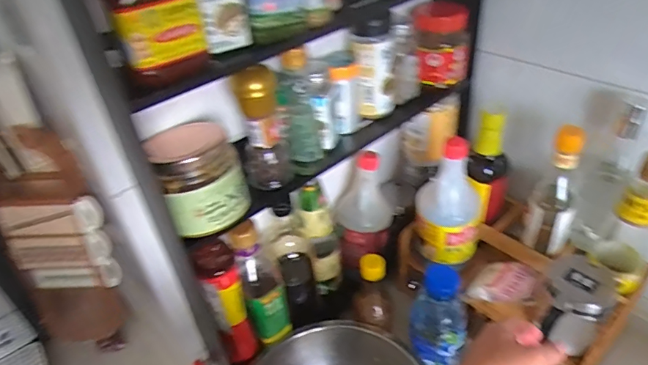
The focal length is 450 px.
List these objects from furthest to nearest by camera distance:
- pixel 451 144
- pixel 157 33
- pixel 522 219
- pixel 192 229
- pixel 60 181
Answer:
pixel 522 219 > pixel 451 144 > pixel 60 181 > pixel 192 229 > pixel 157 33

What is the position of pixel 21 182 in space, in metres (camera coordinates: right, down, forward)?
(-0.326, 0.000, 0.489)

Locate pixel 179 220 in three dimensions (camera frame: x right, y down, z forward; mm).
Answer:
(-139, 37, 436)

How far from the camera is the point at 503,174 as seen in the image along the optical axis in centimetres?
67.4

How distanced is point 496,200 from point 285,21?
1.444 ft

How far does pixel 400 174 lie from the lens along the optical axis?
2.663 ft

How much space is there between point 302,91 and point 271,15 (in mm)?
93

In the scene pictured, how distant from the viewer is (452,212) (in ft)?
2.004

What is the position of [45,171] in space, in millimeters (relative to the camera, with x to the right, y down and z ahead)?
(-306, -12, 499)

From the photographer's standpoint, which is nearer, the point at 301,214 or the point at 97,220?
the point at 97,220

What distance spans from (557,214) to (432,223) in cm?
16.5

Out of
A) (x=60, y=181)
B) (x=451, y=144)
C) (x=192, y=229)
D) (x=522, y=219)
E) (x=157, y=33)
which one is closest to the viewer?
(x=157, y=33)

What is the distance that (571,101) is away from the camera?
0.751m

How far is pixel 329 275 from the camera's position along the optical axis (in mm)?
684

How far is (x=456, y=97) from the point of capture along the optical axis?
0.683m

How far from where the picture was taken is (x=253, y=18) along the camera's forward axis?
0.430m

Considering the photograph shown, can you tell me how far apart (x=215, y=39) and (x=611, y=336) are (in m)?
0.576

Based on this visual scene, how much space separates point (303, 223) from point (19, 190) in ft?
1.094

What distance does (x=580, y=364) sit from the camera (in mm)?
552

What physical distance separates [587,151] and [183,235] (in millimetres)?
511

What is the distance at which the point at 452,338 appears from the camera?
0.569 meters
